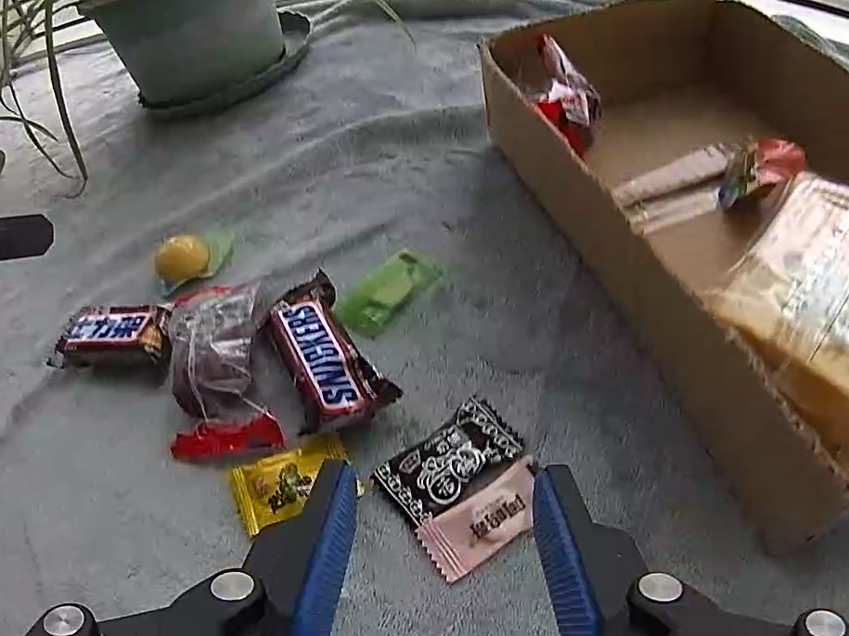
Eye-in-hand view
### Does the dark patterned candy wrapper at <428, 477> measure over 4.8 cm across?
No.

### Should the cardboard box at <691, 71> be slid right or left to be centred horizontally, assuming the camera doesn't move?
Left.

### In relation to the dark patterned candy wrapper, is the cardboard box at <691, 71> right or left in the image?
Right.

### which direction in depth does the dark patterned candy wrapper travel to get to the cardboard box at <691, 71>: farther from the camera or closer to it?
Farther.

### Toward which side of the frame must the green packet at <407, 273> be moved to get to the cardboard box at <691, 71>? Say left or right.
Right.

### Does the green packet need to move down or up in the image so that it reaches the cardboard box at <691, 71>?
Up.

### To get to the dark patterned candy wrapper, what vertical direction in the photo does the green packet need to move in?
Down.

